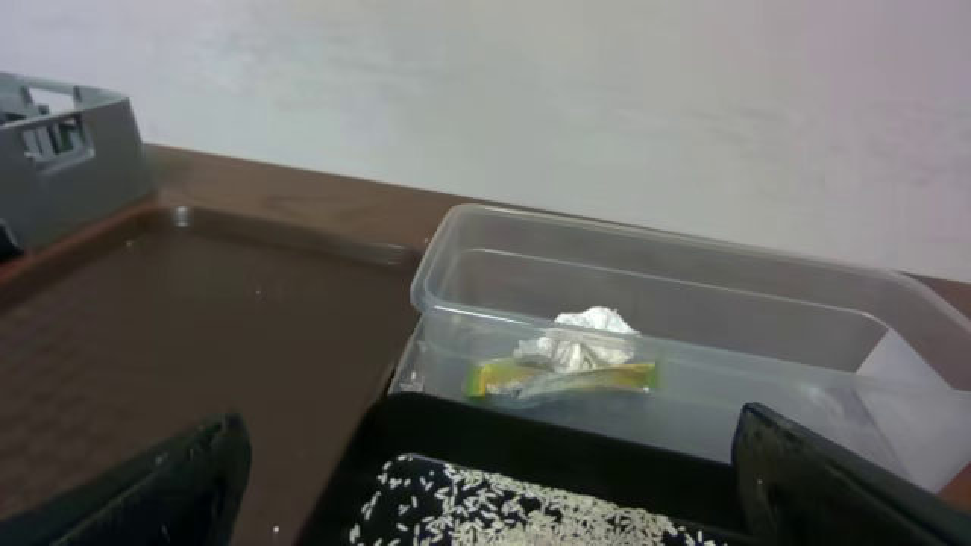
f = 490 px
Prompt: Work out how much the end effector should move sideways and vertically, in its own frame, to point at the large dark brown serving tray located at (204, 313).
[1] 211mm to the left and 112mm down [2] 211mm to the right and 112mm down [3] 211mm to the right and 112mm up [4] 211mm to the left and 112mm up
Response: 1

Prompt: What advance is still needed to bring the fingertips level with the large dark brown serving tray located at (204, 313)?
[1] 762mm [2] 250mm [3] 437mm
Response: 2

